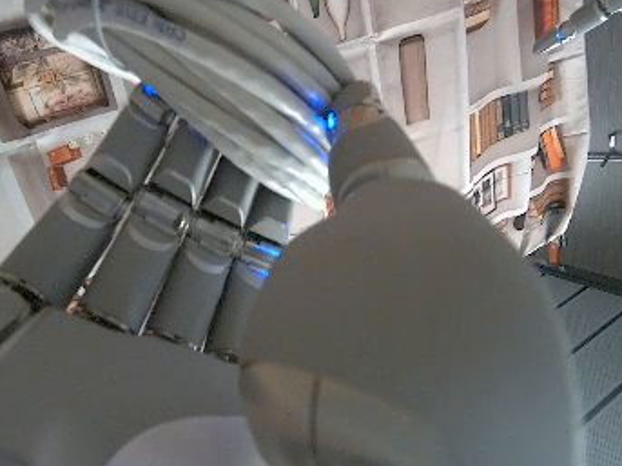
In the real scene, the surface at 390,73 and the surface at 495,151 are separated by thirty-eight centimetres, point to point.
Looking through the camera, the surface at 399,29 is about eighty-three centimetres away.
The camera is separated from the surface at 466,84 by ninety-two centimetres.
The straight-line distance between the surface at 615,46 and the surface at 399,29 is one hundred forty-five centimetres.
The real-world distance between the surface at 588,316 and the surface at 437,4 is approximately one hundred seventy centimetres.
From the camera's viewpoint, the farther of the surface at 588,316 and the surface at 437,4 is the surface at 588,316.
In this image, the depth of the surface at 495,151 is roughly one hundred eight centimetres.
Measured from the camera, the surface at 615,46 is one hundred eighty-three centimetres away.
